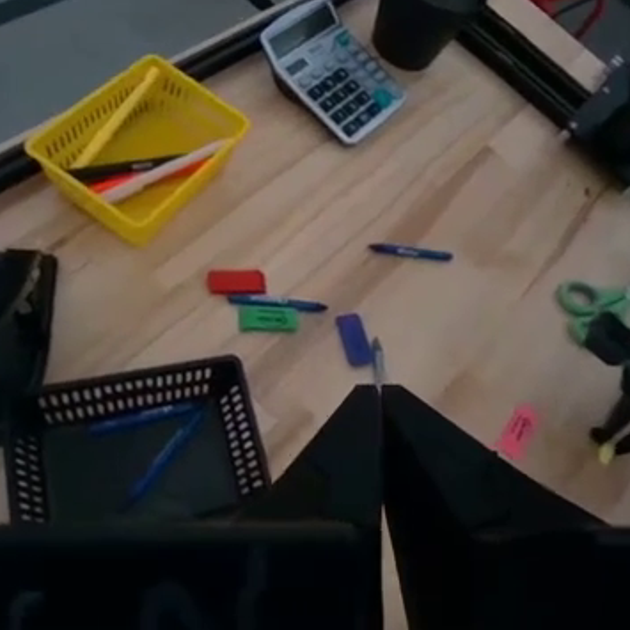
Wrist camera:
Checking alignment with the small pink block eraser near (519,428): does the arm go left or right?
right
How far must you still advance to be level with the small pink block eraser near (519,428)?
14.1 in
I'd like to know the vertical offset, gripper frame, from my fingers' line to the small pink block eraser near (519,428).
down: 8.6 in
